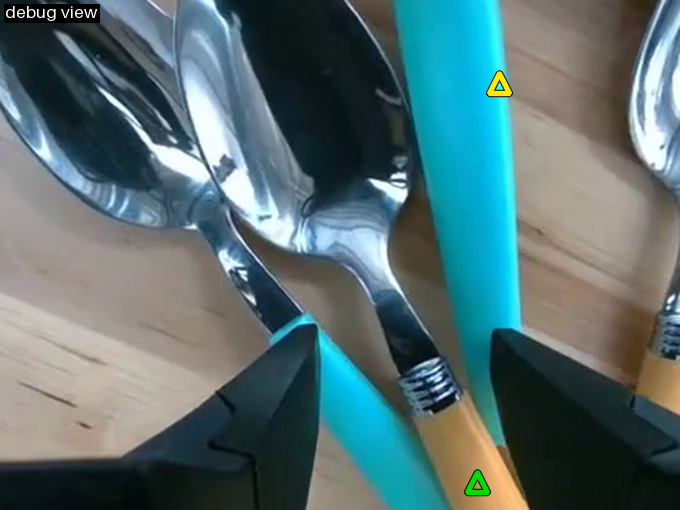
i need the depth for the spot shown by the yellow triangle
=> 9.4 cm
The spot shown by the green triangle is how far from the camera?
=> 11.1 cm
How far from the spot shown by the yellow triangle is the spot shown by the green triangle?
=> 8.1 cm
